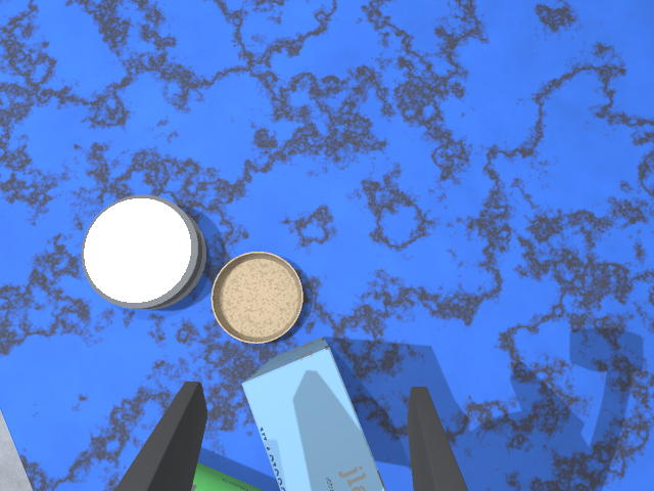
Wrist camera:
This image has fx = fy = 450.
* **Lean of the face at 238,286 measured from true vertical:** 90°
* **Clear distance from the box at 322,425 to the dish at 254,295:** 12 millimeters
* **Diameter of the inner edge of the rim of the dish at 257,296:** 68 millimeters
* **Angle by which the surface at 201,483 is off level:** 60°
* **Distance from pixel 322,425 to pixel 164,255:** 191 millimeters
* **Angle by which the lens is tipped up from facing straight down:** 10°
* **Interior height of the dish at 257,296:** 11 millimeters
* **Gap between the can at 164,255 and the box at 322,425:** 83 millimeters
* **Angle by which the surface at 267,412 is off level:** 0°
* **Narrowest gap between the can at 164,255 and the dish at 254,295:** 14 millimeters
